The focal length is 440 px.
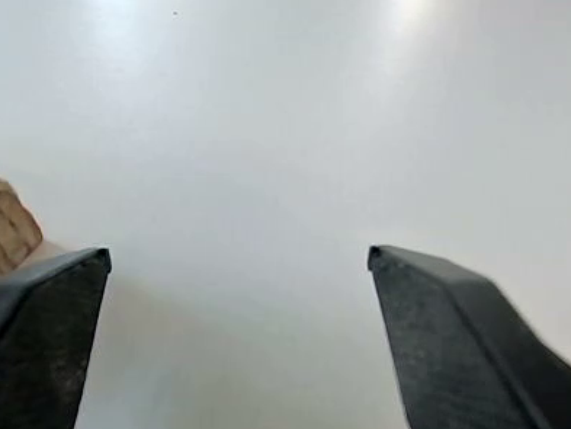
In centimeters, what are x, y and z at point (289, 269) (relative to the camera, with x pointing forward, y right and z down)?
(12.2, 0.1, 1.5)

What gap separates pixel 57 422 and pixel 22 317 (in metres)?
0.021

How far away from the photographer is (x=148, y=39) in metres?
0.209

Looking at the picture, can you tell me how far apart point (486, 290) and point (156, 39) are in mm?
192

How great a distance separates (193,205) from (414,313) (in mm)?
78

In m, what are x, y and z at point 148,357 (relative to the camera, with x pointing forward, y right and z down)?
(0.100, -0.032, 0.033)

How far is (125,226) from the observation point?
0.413 feet

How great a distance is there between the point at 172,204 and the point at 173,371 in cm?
5.4

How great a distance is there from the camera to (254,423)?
0.307 ft

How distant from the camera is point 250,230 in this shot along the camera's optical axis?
13.1 cm

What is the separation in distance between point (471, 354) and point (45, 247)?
0.108m

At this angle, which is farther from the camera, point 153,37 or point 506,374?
point 153,37

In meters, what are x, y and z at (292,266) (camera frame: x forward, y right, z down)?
(0.123, 0.002, 0.015)

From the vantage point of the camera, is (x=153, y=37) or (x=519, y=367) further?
(x=153, y=37)

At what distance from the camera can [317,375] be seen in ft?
0.336

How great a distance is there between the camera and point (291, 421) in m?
0.095

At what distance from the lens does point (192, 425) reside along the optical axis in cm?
9.2

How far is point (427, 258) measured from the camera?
0.087m

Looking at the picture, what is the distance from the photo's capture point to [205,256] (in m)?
0.122
